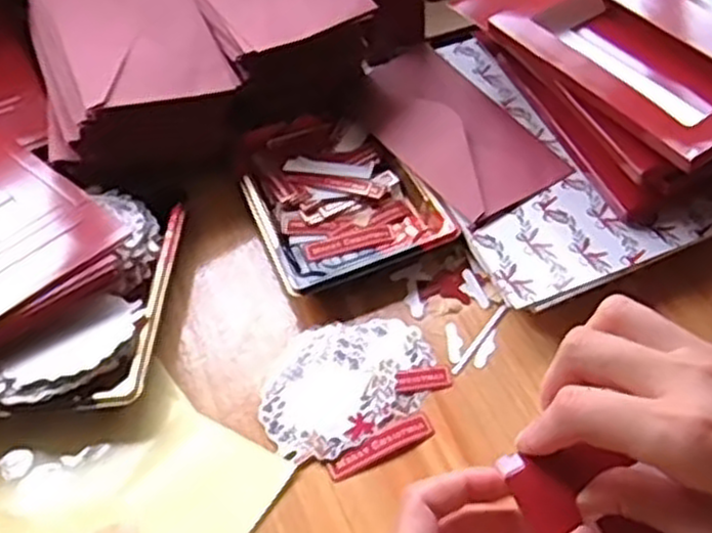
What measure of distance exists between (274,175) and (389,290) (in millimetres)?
128

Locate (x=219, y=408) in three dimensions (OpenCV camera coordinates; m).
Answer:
(-0.073, 0.078, 0.458)

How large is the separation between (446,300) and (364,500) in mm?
135

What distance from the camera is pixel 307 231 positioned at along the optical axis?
0.533 meters

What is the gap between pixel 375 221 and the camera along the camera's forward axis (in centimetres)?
53.5

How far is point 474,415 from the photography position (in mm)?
436

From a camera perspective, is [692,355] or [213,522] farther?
[213,522]

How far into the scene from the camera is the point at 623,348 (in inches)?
11.13

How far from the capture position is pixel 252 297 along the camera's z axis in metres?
0.510

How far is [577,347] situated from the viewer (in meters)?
0.291

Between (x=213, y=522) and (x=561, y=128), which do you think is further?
(x=561, y=128)

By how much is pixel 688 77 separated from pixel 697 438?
316 mm

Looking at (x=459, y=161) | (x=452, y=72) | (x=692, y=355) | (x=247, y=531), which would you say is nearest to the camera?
(x=692, y=355)

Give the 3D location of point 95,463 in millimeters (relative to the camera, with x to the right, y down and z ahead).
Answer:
(-132, 102, 444)

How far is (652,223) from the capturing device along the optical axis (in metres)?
0.476

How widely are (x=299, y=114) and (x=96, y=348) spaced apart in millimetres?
228

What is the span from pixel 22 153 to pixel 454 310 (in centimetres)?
29.9

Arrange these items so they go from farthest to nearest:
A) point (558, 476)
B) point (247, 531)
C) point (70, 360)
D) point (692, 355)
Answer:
point (70, 360)
point (247, 531)
point (558, 476)
point (692, 355)

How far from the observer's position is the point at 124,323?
47.2 cm

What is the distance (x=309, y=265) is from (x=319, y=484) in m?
0.151

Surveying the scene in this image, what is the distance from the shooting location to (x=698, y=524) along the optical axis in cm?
26.5

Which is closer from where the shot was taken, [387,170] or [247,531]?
[247,531]

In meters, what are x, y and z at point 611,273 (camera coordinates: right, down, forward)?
(0.154, 0.005, 0.457)
